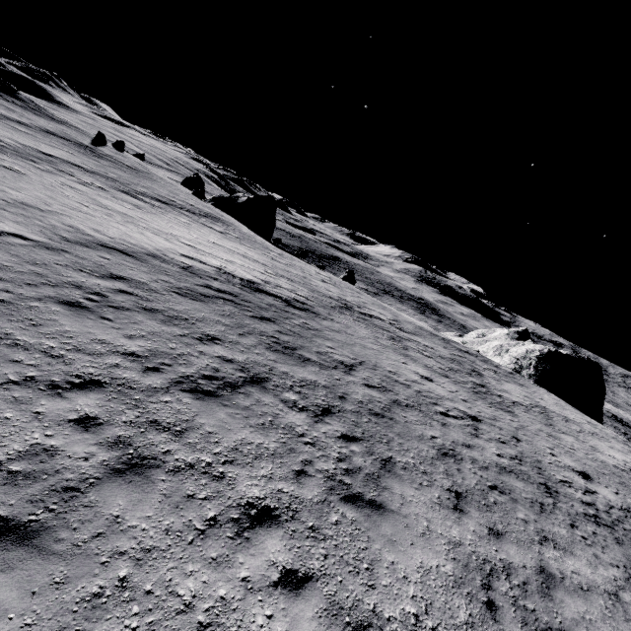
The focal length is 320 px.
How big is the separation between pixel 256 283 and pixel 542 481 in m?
15.9

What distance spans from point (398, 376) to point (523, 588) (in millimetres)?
9032

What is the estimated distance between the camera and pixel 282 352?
1147 cm

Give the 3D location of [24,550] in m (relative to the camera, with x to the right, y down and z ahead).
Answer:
(-3.27, 2.64, 3.54)

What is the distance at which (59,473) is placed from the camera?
443 centimetres

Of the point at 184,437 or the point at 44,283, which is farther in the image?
the point at 44,283

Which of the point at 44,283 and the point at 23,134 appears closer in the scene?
the point at 44,283

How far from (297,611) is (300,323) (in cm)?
1172

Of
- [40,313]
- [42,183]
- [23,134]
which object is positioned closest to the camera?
[40,313]

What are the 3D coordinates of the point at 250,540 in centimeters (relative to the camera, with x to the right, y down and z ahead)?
(-99, 344, 481)

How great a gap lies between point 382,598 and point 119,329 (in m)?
7.98

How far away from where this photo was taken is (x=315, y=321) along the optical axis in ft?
55.2

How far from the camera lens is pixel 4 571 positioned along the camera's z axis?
3330mm

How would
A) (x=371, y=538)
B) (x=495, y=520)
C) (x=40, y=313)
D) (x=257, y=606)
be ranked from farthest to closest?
(x=495, y=520)
(x=40, y=313)
(x=371, y=538)
(x=257, y=606)

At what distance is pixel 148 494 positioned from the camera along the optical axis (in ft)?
15.5

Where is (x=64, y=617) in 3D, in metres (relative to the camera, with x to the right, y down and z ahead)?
(-2.57, 3.10, 3.23)

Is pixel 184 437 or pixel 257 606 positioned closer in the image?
pixel 257 606

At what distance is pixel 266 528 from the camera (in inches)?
201

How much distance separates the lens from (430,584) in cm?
558

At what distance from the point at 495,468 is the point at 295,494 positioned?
27.8ft

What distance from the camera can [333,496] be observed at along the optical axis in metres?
6.39

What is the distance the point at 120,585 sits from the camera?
3.66m

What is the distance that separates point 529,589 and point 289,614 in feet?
18.6
